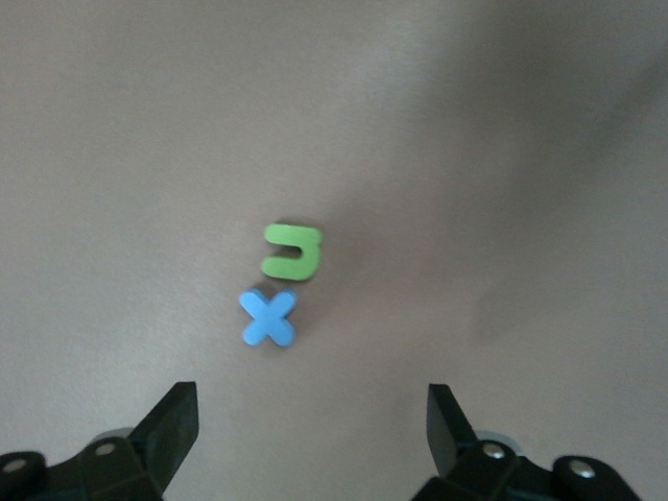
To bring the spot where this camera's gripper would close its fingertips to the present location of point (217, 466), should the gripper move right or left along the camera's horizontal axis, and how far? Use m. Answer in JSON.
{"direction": "left", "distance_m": 0.048}

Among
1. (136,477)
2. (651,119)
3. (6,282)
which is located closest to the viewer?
(136,477)

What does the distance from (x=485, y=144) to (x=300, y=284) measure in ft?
0.329

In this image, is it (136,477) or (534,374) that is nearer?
(136,477)

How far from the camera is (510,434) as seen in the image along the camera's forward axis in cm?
18.5

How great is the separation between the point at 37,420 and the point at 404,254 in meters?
0.196

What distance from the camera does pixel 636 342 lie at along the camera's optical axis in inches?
6.96

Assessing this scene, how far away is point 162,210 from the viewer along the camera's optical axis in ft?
0.596

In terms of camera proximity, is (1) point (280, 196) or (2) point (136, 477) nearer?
(2) point (136, 477)

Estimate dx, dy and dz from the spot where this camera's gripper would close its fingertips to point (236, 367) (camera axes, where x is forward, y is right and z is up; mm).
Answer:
(24, -37, 9)

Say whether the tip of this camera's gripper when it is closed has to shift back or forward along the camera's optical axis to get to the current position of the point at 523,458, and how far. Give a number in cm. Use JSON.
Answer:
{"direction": "back", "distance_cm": 5.7}

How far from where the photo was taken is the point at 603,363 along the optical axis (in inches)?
7.03

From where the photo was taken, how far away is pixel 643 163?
16.8cm

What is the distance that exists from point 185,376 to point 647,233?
21.6cm

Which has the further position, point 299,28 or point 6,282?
point 6,282

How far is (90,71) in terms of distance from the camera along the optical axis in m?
0.176

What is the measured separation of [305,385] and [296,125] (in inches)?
4.62

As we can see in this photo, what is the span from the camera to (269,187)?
0.584 feet

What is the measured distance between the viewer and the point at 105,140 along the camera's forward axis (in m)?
0.179

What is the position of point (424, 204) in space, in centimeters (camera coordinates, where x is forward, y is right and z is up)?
(17.5, 3.8, 2.2)

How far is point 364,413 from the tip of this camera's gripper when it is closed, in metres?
0.035

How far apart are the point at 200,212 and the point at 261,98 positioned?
5.6cm

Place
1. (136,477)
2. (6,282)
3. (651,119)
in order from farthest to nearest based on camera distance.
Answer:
(6,282) > (651,119) > (136,477)

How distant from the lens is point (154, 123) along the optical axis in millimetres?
177

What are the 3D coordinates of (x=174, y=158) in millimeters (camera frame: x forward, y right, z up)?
(179, -72, 43)

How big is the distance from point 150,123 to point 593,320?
21.4 cm

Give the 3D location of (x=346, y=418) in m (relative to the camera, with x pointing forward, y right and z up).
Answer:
(0.188, 0.004, -0.076)
